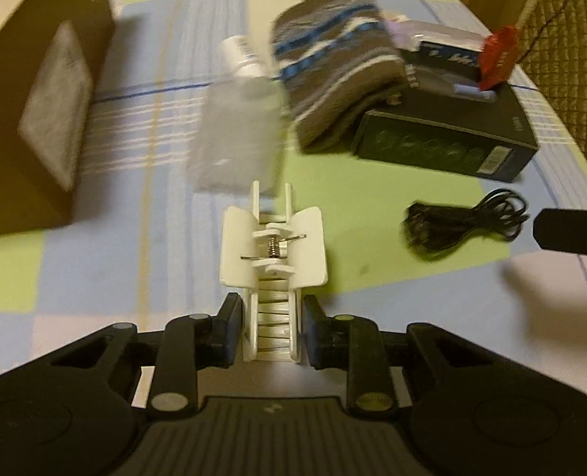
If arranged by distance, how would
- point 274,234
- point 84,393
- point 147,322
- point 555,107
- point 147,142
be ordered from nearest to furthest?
point 84,393 → point 274,234 → point 147,322 → point 147,142 → point 555,107

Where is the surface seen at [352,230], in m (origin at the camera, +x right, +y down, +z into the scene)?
(0.034, -0.004, 0.199)

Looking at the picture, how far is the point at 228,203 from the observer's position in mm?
200

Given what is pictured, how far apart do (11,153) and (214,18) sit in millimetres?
253

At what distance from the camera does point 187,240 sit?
0.614 feet

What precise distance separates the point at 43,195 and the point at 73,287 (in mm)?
54

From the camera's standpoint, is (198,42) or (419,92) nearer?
(419,92)

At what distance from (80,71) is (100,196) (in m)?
0.097

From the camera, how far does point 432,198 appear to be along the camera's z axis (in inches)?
8.42

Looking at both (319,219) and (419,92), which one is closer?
(319,219)

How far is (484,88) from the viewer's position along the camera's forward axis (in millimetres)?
204

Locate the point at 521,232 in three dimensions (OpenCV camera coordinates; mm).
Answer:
(160, -2, 207)

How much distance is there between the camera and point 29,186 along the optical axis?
14.1 cm

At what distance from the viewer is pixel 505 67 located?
0.191m

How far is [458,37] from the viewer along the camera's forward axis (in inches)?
8.87

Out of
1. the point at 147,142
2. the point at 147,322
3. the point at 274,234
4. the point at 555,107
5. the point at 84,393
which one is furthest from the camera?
the point at 555,107

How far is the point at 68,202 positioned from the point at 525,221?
0.307 m

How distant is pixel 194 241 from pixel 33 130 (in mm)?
109

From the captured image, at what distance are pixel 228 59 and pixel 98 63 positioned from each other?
11.7 centimetres

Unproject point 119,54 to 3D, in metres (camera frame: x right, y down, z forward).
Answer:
(-0.158, -0.168, 0.259)

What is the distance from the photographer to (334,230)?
0.650 ft

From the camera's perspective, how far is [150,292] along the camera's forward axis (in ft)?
0.561
